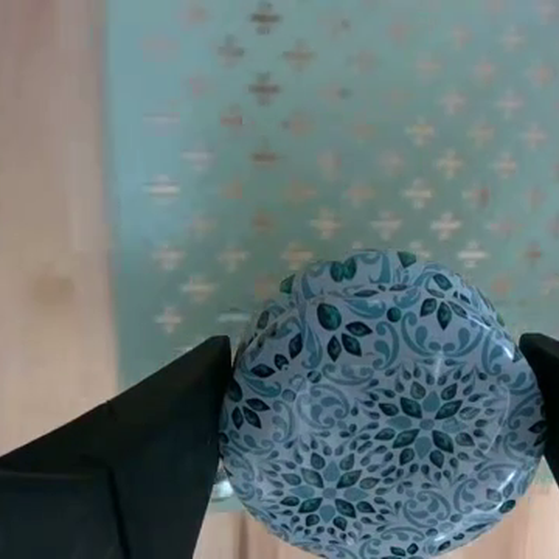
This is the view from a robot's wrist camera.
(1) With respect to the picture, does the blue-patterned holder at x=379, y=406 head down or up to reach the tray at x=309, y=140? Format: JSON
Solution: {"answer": "up"}
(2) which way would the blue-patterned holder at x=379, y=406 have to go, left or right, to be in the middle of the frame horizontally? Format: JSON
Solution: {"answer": "left"}
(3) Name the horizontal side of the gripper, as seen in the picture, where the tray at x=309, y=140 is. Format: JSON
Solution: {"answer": "left"}
